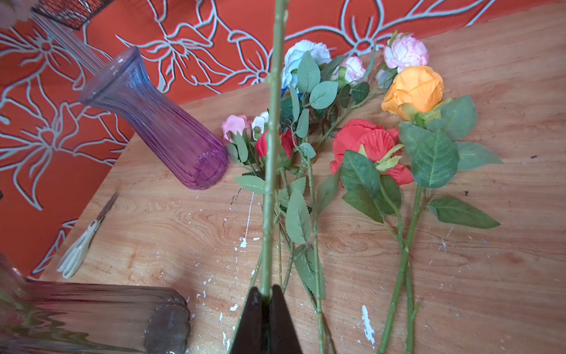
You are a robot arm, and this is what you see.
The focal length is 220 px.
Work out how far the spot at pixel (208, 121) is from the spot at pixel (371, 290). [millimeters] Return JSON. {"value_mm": 478}
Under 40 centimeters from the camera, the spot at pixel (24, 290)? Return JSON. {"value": true}
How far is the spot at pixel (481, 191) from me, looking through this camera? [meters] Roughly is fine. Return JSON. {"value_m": 0.24}
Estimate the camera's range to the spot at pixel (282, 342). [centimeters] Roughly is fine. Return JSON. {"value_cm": 7}
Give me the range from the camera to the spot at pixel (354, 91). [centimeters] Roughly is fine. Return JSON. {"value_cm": 34}
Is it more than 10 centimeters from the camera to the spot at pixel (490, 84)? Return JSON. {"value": true}
